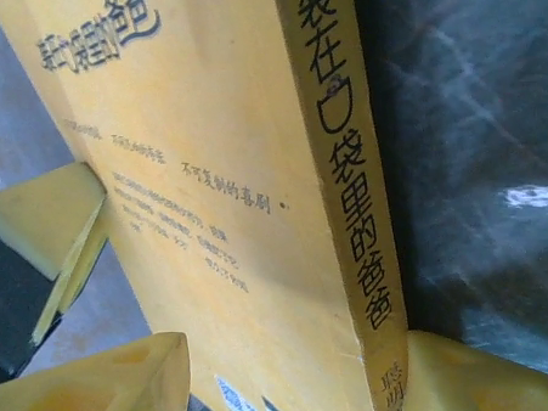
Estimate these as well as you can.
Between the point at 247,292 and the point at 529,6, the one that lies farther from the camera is the point at 247,292.
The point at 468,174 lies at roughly 7.0 cm from the camera.
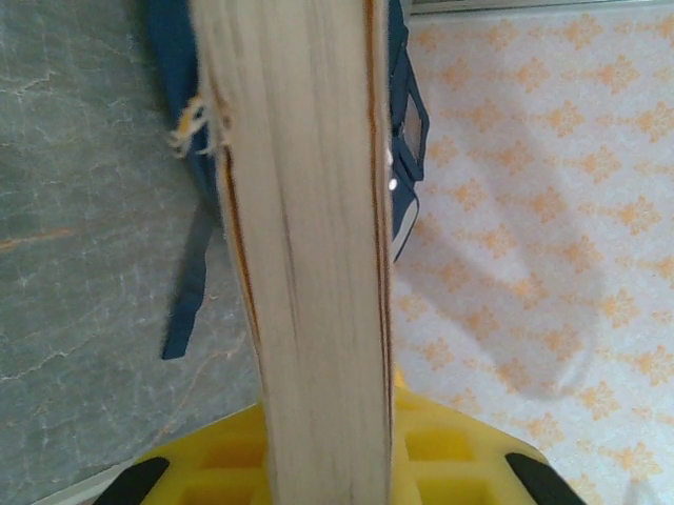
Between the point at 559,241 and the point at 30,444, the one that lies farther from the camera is the point at 559,241.
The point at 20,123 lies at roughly 23.5 cm from the camera.
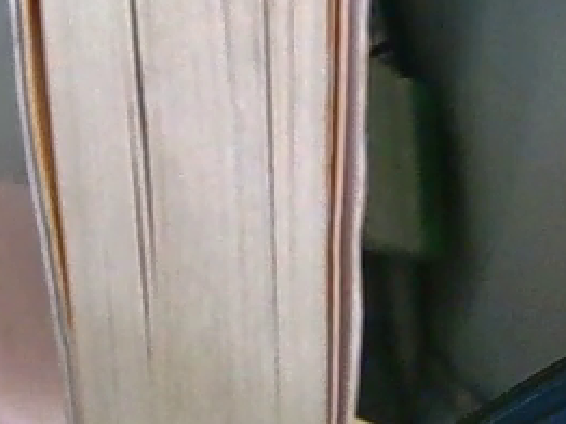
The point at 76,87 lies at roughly 4.9 cm from the camera.
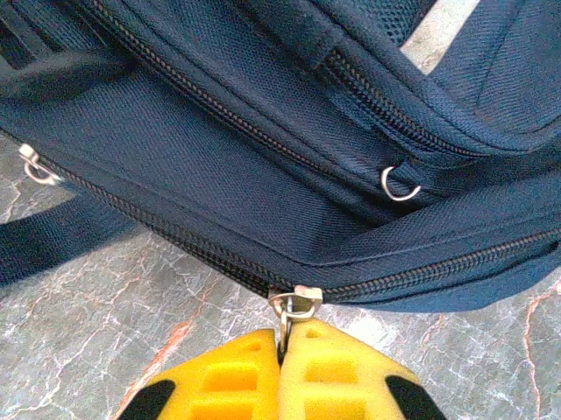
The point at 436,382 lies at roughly 18.6 cm from the camera.
